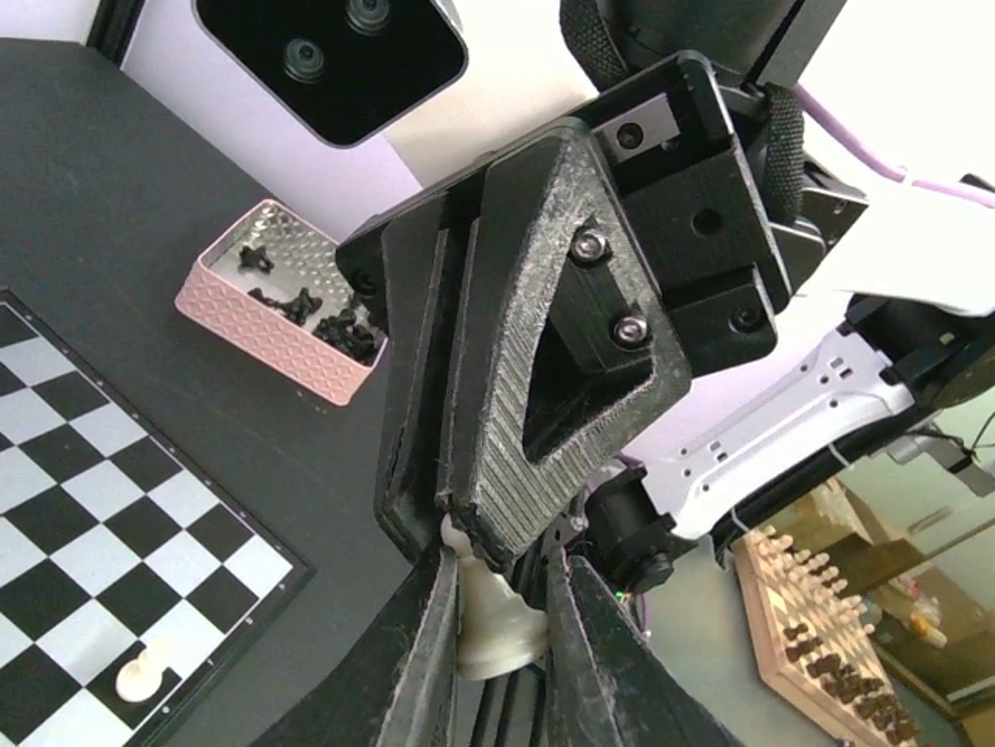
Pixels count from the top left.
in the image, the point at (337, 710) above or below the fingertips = below
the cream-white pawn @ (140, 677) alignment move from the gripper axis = left 7.1in, down 7.5in
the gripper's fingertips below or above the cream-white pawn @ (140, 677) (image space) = above
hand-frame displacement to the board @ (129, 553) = left 8.3in, down 6.5in, forward 7.4in
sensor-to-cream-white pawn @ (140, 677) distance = 11.7in
